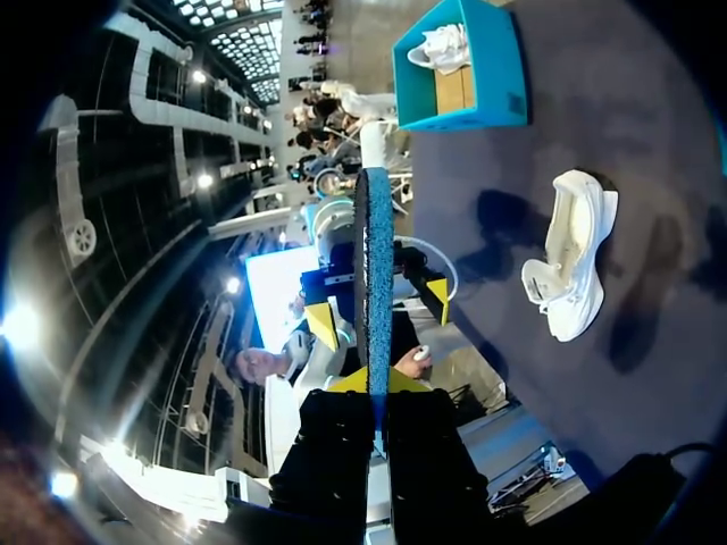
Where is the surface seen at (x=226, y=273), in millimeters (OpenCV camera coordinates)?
(-4519, -182, 6036)

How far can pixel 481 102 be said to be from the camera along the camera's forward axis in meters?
0.293

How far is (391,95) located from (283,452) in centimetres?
431.4

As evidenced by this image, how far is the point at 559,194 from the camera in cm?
25.8

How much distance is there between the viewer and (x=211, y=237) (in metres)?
5.570

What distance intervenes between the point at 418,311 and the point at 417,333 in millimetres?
123

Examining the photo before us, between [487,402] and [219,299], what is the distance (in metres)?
6.631

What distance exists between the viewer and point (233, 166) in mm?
5904

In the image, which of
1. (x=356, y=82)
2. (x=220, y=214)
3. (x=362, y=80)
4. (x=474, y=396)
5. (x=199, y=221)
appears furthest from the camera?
(x=220, y=214)

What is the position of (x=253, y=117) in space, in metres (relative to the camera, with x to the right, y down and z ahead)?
(-3.975, -5.120, 5.503)

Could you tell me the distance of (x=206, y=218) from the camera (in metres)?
5.214

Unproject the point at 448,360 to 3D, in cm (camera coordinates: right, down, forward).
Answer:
(80.7, 95.7, 262.2)

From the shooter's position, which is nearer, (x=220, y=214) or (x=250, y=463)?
(x=250, y=463)

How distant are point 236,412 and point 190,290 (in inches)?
127.20

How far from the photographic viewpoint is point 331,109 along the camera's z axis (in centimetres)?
165.7

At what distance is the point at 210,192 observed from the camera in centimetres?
526.6

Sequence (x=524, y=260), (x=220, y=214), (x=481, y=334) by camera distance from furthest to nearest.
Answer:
(x=220, y=214)
(x=481, y=334)
(x=524, y=260)

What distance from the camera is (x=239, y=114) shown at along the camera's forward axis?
5275 millimetres

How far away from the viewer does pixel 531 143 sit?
34.7 cm

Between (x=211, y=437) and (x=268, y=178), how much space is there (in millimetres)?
7409

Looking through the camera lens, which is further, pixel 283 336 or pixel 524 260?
pixel 283 336

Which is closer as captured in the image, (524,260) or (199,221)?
(524,260)

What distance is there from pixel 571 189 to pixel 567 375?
37.0 cm
